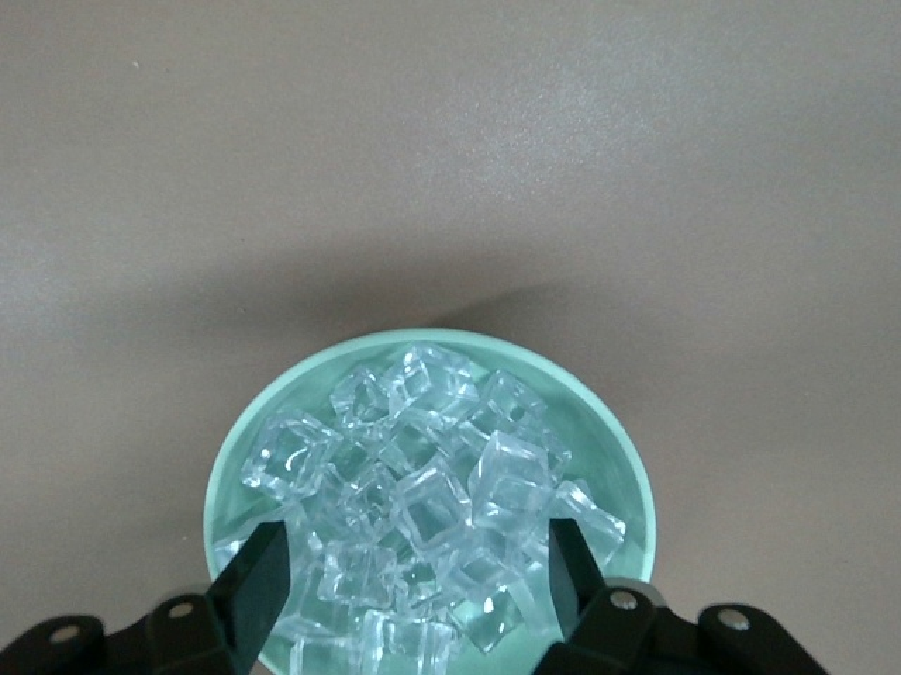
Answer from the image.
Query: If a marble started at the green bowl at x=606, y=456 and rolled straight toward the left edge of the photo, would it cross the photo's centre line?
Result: yes
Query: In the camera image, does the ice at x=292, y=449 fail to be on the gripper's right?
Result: yes
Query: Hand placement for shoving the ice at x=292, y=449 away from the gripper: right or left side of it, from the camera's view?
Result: right
